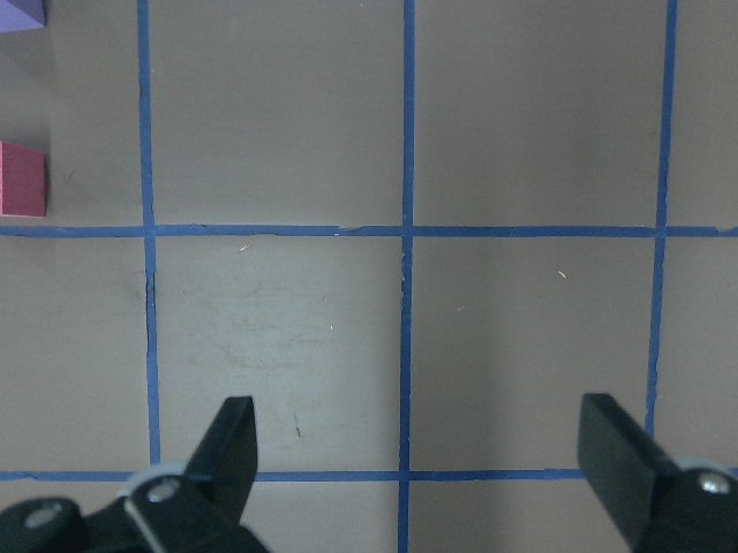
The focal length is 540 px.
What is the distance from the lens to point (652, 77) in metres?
0.499

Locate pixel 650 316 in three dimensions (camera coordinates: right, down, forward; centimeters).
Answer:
(26.2, 4.0, 51.9)

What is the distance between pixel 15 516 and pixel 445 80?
18.77 inches

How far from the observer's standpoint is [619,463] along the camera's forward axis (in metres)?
0.118

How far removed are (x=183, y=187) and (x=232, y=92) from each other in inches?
3.84

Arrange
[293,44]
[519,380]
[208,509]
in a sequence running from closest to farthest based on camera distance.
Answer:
[208,509]
[293,44]
[519,380]

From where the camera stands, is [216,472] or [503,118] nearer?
[216,472]

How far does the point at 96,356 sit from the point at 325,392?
220 millimetres

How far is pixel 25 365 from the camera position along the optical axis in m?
0.510

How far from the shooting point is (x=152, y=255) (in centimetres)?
50.3

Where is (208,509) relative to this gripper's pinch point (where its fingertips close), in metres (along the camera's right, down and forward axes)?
(-0.041, 0.003, -0.065)

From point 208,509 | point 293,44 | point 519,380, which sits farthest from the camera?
point 519,380

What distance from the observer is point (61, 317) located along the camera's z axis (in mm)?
506

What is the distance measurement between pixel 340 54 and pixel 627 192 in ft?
0.974

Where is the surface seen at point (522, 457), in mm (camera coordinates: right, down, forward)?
(141, 180, 528)

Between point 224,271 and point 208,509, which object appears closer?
point 208,509

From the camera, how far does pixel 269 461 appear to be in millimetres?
523

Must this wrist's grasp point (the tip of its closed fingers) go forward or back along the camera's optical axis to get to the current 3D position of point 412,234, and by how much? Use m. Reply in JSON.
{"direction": "forward", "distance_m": 0.347}

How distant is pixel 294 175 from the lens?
0.500 meters

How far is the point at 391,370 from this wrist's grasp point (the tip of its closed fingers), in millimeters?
362

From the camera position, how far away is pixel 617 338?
1.705ft

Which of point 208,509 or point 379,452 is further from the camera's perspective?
point 379,452

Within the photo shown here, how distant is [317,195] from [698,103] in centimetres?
36.6

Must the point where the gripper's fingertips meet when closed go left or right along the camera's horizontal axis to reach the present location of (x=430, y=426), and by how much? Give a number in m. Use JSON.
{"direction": "right", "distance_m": 0.039}

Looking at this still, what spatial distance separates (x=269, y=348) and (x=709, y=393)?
1.415 ft

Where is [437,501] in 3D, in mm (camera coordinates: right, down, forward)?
(58, 223, 529)

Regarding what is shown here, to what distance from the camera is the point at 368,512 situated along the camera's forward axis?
1.736 feet
